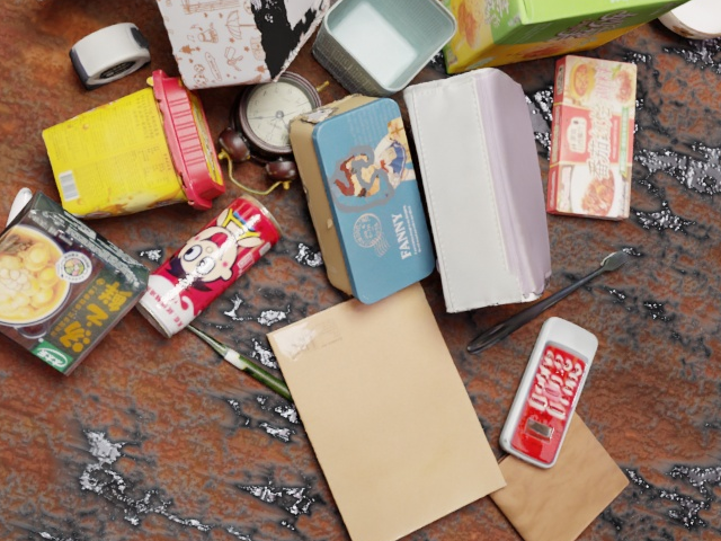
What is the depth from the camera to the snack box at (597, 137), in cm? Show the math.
Opposite edges: (597, 59), (587, 217)
Actual span across the line of sight ≈ 15.3 cm
Span in the image = √((597 − 587)² + (217 − 59)²) = 158 px
Focal length ≈ 1030 px
Depth = focal length × actual span / span in the image = 1030 × 15.3 / 158 = 99.7 cm
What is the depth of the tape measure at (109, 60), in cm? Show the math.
Opposite edges: (74, 69), (145, 38)
Actual span across the line of sight ≈ 6.7 cm
Span in the image = √((145 − 74)² + (69 − 38)²) = 77 px
Depth = focal length × actual span / span in the image = 1030 × 6.7 / 77 = 89.6 cm
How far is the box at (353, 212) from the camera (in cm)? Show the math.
Opposite edges: (336, 101), (391, 296)
Actual span across the line of sight ≈ 17.6 cm
Span in the image = √((391 − 336)² + (296 − 101)²) = 203 px
Depth = focal length × actual span / span in the image = 1030 × 17.6 / 203 = 89.3 cm
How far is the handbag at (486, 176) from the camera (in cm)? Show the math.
Opposite edges: (463, 73), (509, 304)
Actual span across the line of sight ≈ 20.8 cm
Span in the image = √((509 − 463)² + (304 − 73)²) = 236 px
Depth = focal length × actual span / span in the image = 1030 × 20.8 / 236 = 90.8 cm
